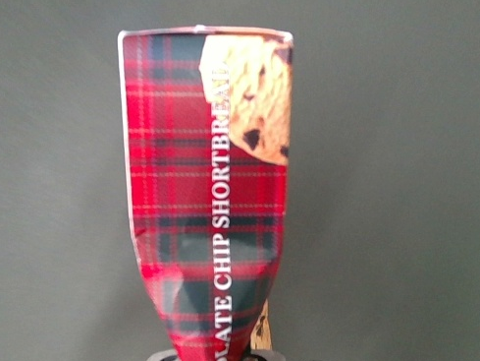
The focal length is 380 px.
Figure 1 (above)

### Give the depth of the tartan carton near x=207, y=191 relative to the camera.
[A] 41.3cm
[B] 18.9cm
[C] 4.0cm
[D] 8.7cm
[D] 8.7cm

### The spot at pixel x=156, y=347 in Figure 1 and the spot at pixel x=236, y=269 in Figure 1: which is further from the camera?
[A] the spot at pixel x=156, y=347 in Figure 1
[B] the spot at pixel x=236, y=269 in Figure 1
[A] the spot at pixel x=156, y=347 in Figure 1

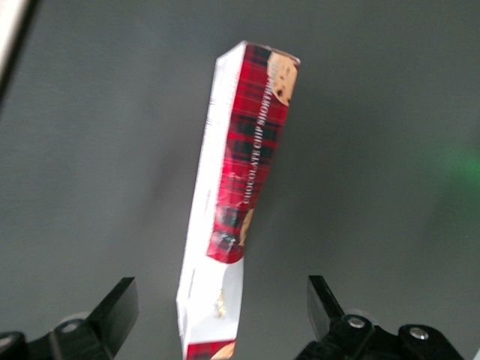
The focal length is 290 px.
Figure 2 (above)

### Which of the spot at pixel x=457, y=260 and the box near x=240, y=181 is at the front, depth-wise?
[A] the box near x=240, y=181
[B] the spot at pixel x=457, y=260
[A] the box near x=240, y=181

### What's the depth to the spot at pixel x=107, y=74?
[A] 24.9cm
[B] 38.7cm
[A] 24.9cm

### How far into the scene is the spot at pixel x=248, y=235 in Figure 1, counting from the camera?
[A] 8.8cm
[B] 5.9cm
[A] 8.8cm

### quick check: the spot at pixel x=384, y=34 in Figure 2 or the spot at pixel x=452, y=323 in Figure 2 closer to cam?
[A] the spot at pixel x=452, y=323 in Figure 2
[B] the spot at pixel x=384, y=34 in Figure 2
[B] the spot at pixel x=384, y=34 in Figure 2

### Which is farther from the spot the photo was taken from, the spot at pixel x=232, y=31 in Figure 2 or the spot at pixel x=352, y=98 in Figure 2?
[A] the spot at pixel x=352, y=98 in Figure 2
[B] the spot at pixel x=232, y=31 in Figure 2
[A] the spot at pixel x=352, y=98 in Figure 2

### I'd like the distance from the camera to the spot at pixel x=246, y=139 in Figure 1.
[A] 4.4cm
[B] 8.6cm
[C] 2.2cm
[B] 8.6cm

